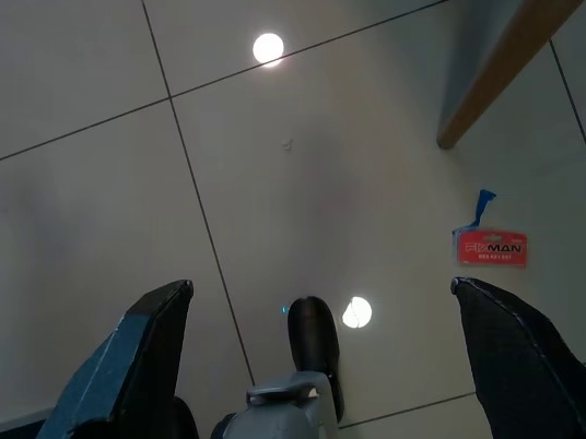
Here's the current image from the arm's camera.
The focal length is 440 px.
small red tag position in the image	491,247
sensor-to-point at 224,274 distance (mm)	702
